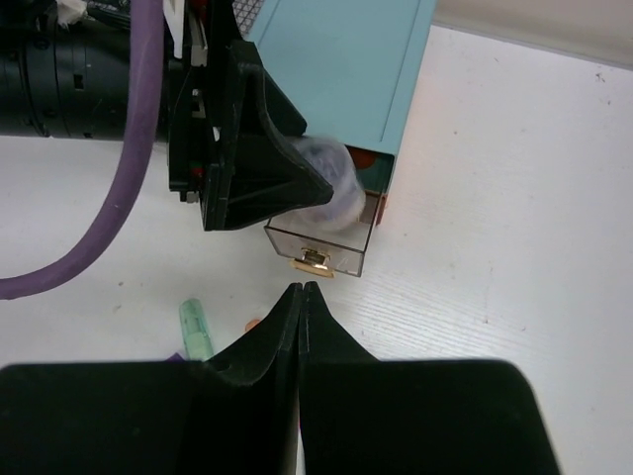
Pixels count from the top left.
Euclidean distance the spot at x=491, y=151 to the spot at x=461, y=257 (metres): 0.144
camera-to-spot at x=420, y=305 distance (metres): 0.411
dist the spot at x=402, y=64 to the spot at x=119, y=336 (metres): 0.391
sensor-to-spot at x=491, y=151 distance (metres): 0.472
the spot at x=119, y=336 distance from lens (metres): 0.415
distance camera to the spot at x=402, y=64 (metres): 0.338
depth at the spot at x=378, y=41 (metres): 0.351
